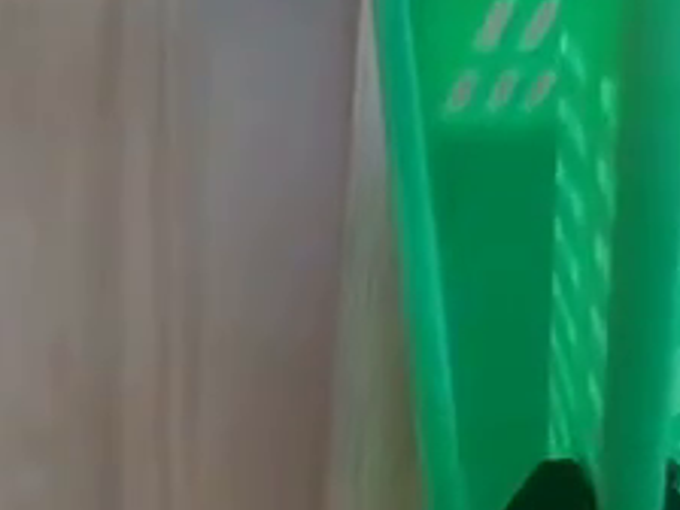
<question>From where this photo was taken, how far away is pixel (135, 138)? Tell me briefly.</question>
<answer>Measured from the camera, pixel (135, 138) is 22.7 cm away.</answer>
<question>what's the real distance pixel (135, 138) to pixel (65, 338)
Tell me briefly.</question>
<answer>The Euclidean distance from pixel (135, 138) to pixel (65, 338) measures 4.6 cm.</answer>
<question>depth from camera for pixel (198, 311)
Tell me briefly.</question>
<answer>Looking through the camera, pixel (198, 311) is about 22.4 cm away.</answer>
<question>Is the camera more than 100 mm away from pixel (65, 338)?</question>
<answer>Yep</answer>
